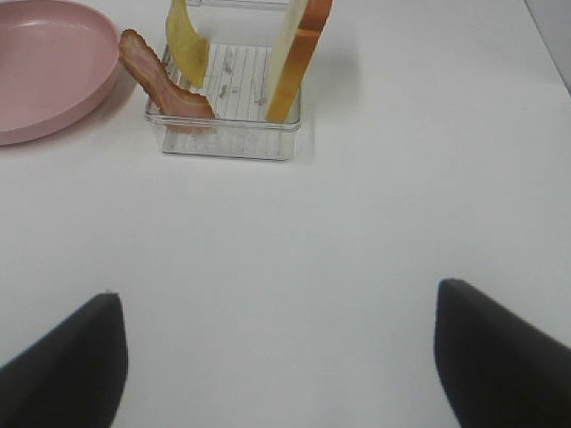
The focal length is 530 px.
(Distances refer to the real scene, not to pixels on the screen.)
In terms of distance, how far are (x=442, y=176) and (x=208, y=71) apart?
25.8cm

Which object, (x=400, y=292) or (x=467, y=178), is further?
(x=467, y=178)

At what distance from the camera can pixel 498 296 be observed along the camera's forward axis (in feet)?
1.311

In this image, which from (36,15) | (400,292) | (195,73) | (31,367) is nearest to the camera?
(31,367)

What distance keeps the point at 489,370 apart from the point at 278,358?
0.908 feet

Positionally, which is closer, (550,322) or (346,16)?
(550,322)

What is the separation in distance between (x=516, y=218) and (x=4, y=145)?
44.6 cm

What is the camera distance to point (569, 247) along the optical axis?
42.9 cm

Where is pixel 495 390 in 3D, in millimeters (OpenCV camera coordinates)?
(37, 31, 97)

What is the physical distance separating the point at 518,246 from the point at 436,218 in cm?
6.4

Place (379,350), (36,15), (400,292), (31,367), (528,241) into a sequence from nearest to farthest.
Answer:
(31,367) → (379,350) → (400,292) → (528,241) → (36,15)

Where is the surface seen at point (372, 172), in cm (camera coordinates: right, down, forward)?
(7.7, -3.7, 46.9)

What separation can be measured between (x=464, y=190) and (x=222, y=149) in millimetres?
212

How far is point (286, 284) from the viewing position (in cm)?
39.7

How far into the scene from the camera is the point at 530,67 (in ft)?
1.861

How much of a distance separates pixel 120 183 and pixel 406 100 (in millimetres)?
287

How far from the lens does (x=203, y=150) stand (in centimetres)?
46.9

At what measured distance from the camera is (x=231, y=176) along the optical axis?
460 mm

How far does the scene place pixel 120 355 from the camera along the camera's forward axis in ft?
0.381

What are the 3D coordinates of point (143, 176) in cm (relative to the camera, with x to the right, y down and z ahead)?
(-12.3, -3.3, 45.6)

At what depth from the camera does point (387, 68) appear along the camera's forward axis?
0.559 m

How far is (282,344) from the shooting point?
36.8cm

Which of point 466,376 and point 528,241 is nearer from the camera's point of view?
point 466,376
